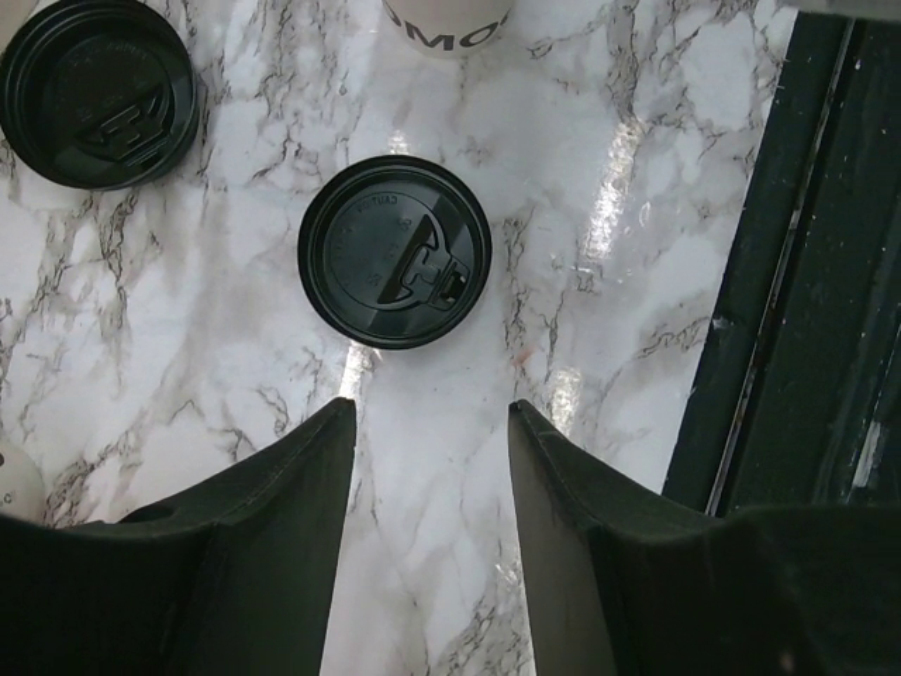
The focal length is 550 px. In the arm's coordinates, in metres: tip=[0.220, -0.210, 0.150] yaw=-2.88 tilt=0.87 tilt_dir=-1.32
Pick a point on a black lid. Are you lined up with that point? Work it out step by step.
Black lid: at (396, 235)
Going straight down, the gripper lands at: (438, 380)
Offset right in the image ≈ -0.020 m
Offset up in the image ≈ 0.073 m
Image right, in the arm's axes = (cos(yaw), sin(yaw)) = (cos(-2.88), sin(-2.88)) = (-0.966, -0.259)
Image up, in the arm's axes = (-sin(yaw), cos(yaw)) = (0.259, -0.966)
Move = offset right × image right + offset up × image up = -0.020 × (-0.966, -0.259) + 0.073 × (0.259, -0.966) = (0.038, -0.065) m
New position = tip + move = (0.220, -0.210) + (0.038, -0.065) = (0.258, -0.275) m
Length of the move = √(0.038² + (-0.065)²) = 0.075 m
Lined up (within 0.02 m)? 0.075 ≥ 0.02, so no
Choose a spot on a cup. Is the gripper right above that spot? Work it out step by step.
Cup: at (445, 28)
Going straight down, the gripper lands at: (438, 380)
Offset right in the image ≈ 0.005 m
Offset up in the image ≈ 0.156 m
Image right, in the arm's axes = (cos(yaw), sin(yaw)) = (cos(-2.88), sin(-2.88)) = (-0.966, -0.259)
Image up, in the arm's axes = (-sin(yaw), cos(yaw)) = (0.259, -0.966)
Move = offset right × image right + offset up × image up = 0.005 × (-0.966, -0.259) + 0.156 × (0.259, -0.966) = (0.036, -0.152) m
New position = tip + move = (0.220, -0.210) + (0.036, -0.152) = (0.256, -0.362) m
Length of the move = √(0.036² + (-0.152)²) = 0.156 m
Lined up (within 0.02 m)? 0.156 ≥ 0.02, so no
